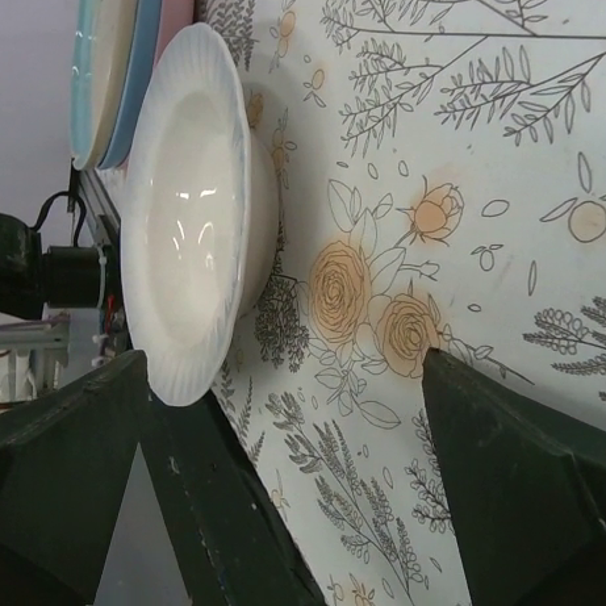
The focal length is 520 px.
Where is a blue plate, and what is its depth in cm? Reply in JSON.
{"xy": [147, 24], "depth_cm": 29.8}
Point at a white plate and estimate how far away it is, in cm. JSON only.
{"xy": [197, 258], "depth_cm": 30.0}
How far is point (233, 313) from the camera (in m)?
0.19
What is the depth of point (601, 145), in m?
0.11
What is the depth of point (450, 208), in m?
0.15
